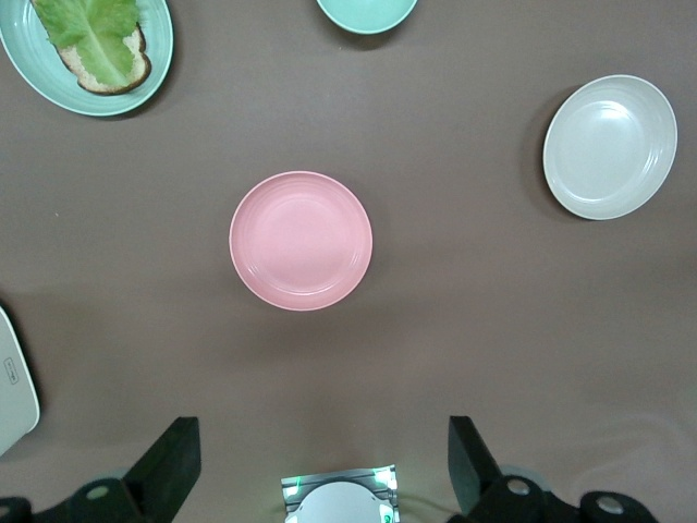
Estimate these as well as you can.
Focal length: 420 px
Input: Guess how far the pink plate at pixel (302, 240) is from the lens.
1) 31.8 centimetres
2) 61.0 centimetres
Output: 2
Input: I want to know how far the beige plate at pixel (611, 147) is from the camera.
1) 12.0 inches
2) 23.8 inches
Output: 2
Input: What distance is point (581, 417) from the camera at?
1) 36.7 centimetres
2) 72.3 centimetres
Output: 2
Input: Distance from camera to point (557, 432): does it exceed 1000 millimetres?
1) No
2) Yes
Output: 1
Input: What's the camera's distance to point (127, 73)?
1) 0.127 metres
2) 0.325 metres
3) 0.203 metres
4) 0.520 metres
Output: 4
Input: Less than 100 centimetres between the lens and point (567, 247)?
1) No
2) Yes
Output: 2
